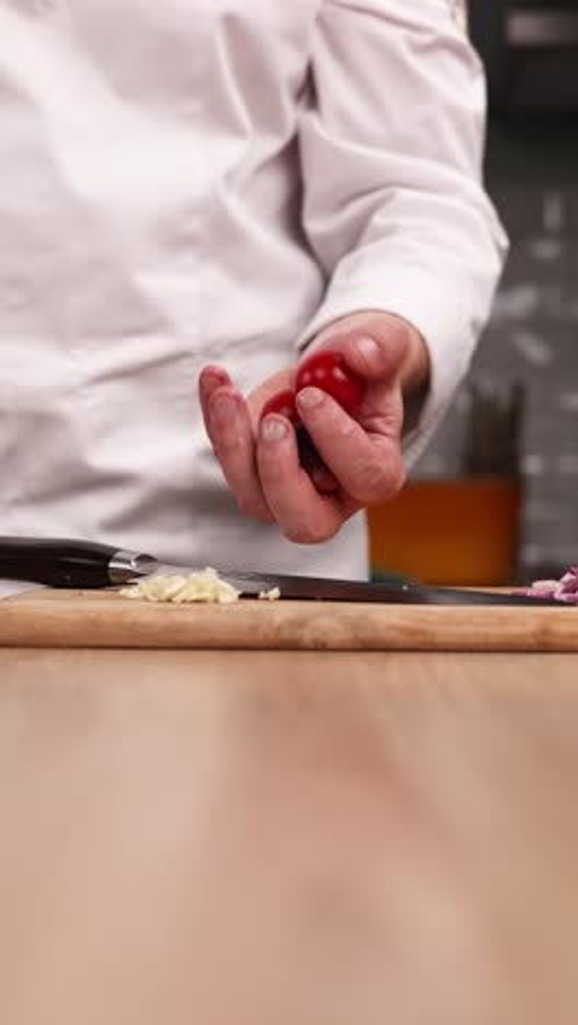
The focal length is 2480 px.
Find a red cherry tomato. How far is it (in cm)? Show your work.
Location: (333, 379)
Opposite edges: (305, 362), (362, 397)
Size in pixels = √((362 - 305)² + (397 - 362)²) = 67 px
Actual size ≈ 3.7 cm
Distance = focal length × actual size / size in pixels = 2480 × 3.7 / 67 = 137.0 cm
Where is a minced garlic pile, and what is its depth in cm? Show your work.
Location: (189, 590)
Opposite edges: (123, 588), (279, 592)
Size in pixels = √((279 - 123)² + (592 - 588)²) = 156 px
Actual size ≈ 7.7 cm
Distance = focal length × actual size / size in pixels = 2480 × 7.7 / 156 = 122.4 cm
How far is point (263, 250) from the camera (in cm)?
159.9
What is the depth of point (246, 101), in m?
1.599
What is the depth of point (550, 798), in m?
1.080
